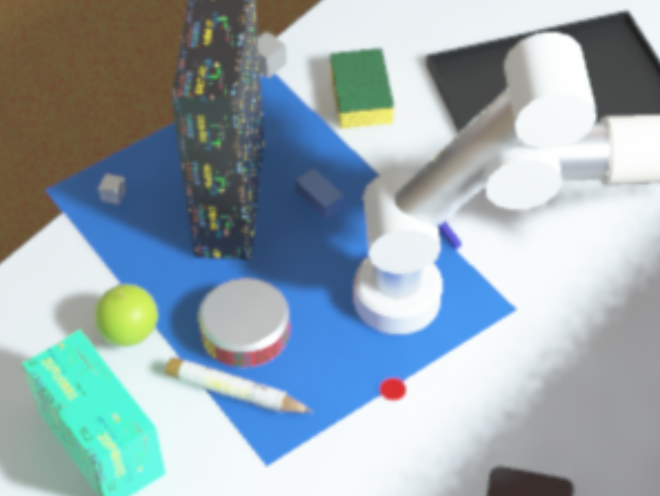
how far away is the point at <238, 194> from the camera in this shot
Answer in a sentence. In camera coordinates, the point at <238, 194> has a depth of 1.26 meters.
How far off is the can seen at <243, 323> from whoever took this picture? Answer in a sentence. From the lens, the can seen at <243, 323> is about 1.24 meters away.
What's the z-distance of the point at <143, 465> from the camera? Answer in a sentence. As far as I can tell, the point at <143, 465> is 1.15 meters from the camera.
